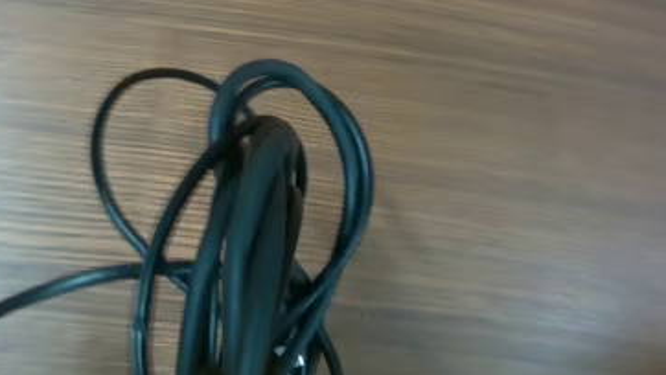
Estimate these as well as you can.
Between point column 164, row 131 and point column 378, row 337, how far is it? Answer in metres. 0.118 m
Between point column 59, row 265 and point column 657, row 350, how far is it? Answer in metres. 0.251 m
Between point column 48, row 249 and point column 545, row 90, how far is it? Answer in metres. 0.221 m
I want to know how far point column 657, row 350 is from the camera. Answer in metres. 0.276 m
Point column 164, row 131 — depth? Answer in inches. 9.1 in
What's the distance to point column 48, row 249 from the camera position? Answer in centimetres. 21.1 cm
